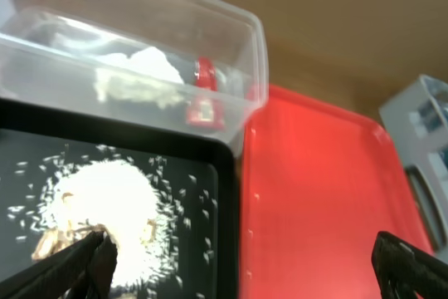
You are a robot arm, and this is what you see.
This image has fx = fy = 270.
To be in line with the black tray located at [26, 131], the fingertips should slide 23.1 centimeters left.
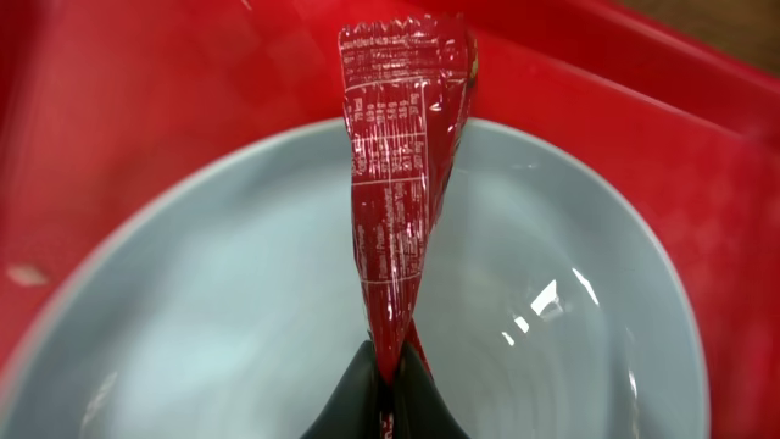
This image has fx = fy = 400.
To be in line with the red wrapper, the fingertips should slide 0.5 centimeters right.
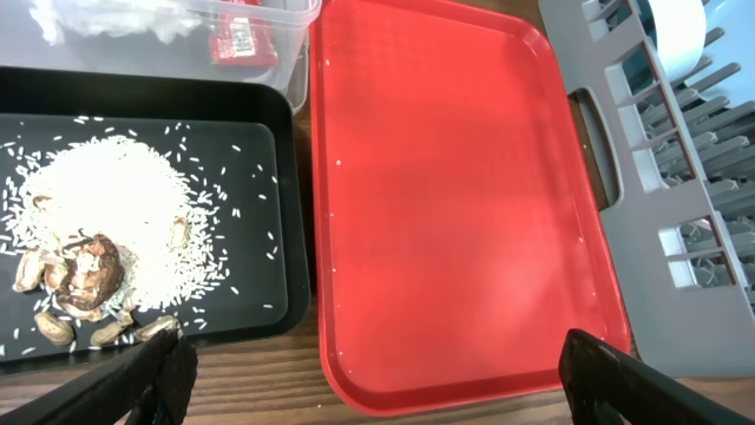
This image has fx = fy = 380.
To be in line with the black tray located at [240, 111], the fingertips should slide 11.1 centimeters left.
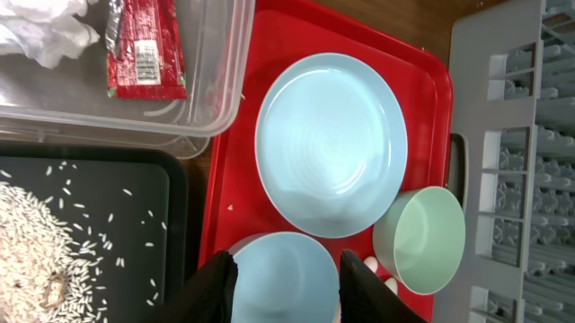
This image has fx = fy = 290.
To be in line with the red wrapper, the fingertips should slide 10.8 centimeters left.
